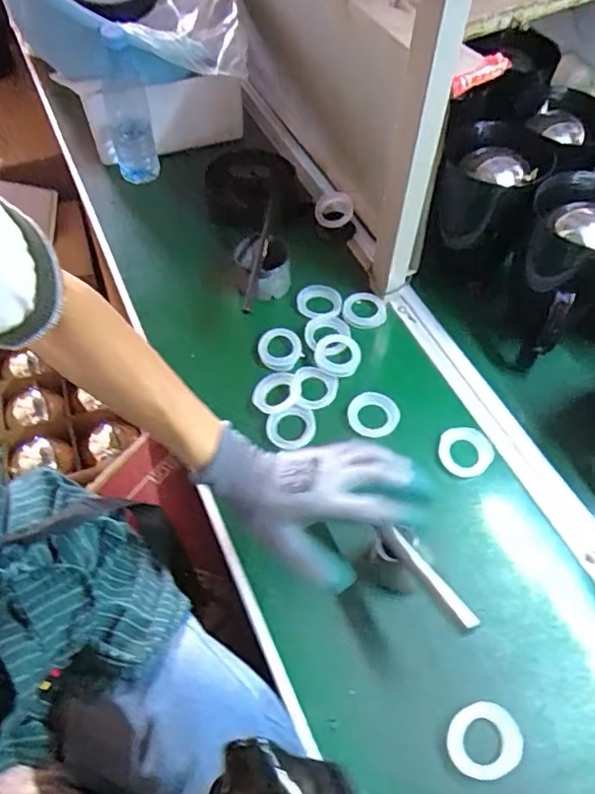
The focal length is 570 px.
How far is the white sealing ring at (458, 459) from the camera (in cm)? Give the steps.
Edge pixels: (437, 453), (495, 453)
True span ~ 6.7 cm
Span in the image = 495 - 437 = 58 px
Distance = focal length * true span / span in the image = 570 * 6.7 / 58 = 65.8 cm
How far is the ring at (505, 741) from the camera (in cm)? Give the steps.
Edge pixels: (484, 701), (484, 781)
True span ~ 7.0 cm
Span in the image = 781 - 701 = 80 px
Distance = focal length * true span / span in the image = 570 * 7.0 / 80 = 49.9 cm
